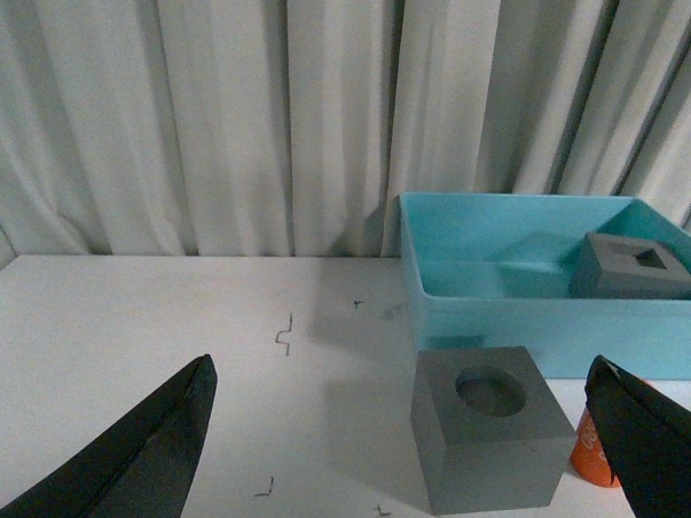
Query: Does the surface at x=539, y=178 sit beyond the 38 centimetres mark from the camera?
A) Yes B) No
Result: A) Yes
Query: From the camera, how far is the recessed cube at x=488, y=442?
A) 28.7 centimetres B) 13.9 centimetres
Result: A) 28.7 centimetres
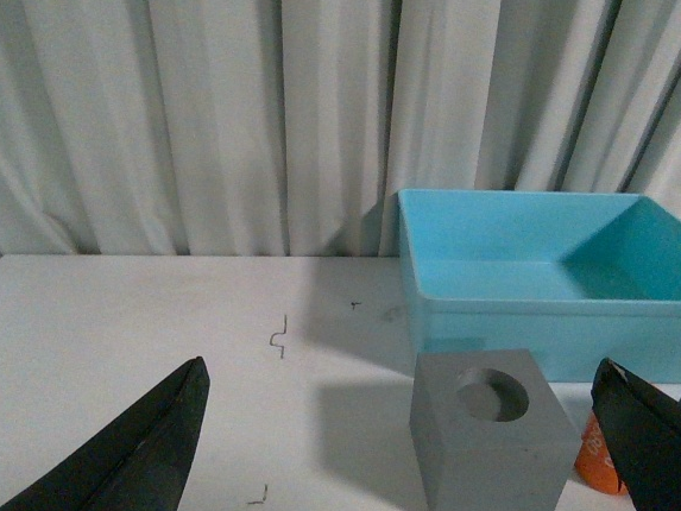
Query: Does the round-recess cube at x=490, y=448 sit beyond the 20 centimetres mark from the camera?
A) No B) Yes
Result: B) Yes
Query: From the camera, how far is the surface at x=655, y=99?
A) 52.7 centimetres B) 109.5 centimetres C) 25.4 centimetres D) 12.2 centimetres
Result: A) 52.7 centimetres
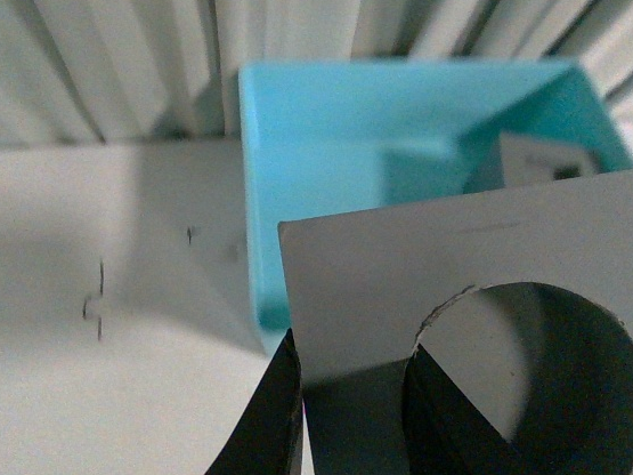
Query: Does the round-recess cube at x=391, y=297 sit beyond the 20 centimetres mark from the camera?
A) No B) Yes
Result: A) No
Query: From the camera, how far is the surface at x=502, y=314?
A) 6.7 centimetres B) 10.9 centimetres
Result: B) 10.9 centimetres
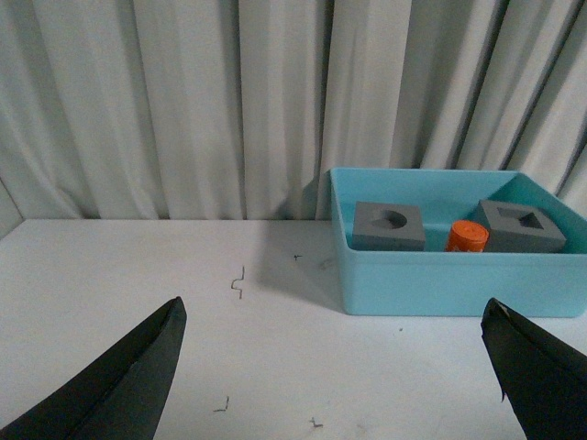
Query: Does the surface at x=387, y=233 sit beyond the 70 centimetres mark from the camera?
A) Yes B) No
Result: B) No
Query: From the camera, how far is the surface at x=540, y=39?
A) 47.9 centimetres B) 17.9 centimetres C) 10.9 centimetres D) 29.3 centimetres
Result: A) 47.9 centimetres
